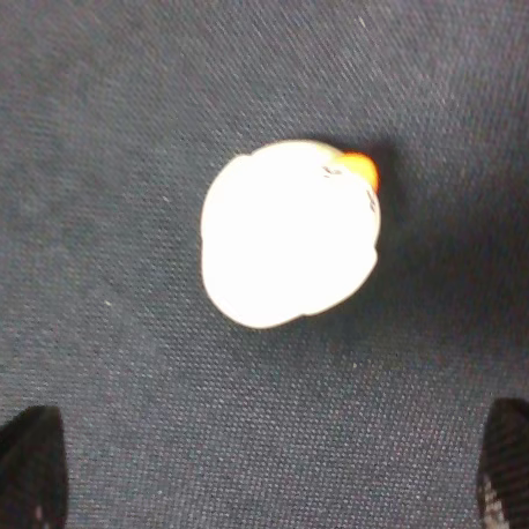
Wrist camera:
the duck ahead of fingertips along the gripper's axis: 5 cm
